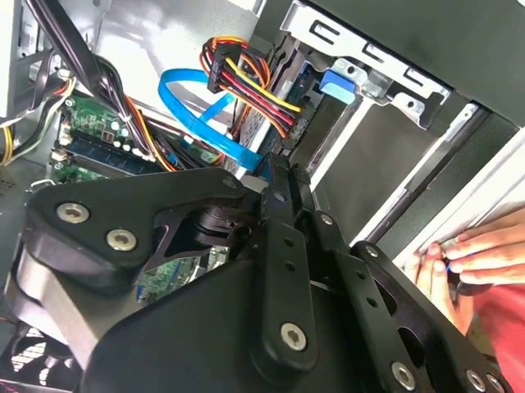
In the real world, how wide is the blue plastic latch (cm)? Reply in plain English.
The blue plastic latch is approximately 1.0cm in width.
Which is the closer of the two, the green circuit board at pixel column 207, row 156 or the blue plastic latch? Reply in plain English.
Measured from the camera, the closer of the green circuit board at pixel column 207, row 156 and the blue plastic latch is the blue plastic latch.
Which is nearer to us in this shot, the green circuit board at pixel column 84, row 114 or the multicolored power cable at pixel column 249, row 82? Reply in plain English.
Comparing the green circuit board at pixel column 84, row 114 and the multicolored power cable at pixel column 249, row 82, the smaller distance from the camera belongs to the multicolored power cable.
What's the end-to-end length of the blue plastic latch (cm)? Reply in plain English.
Measured along its longest side, the blue plastic latch is about 1.7cm.
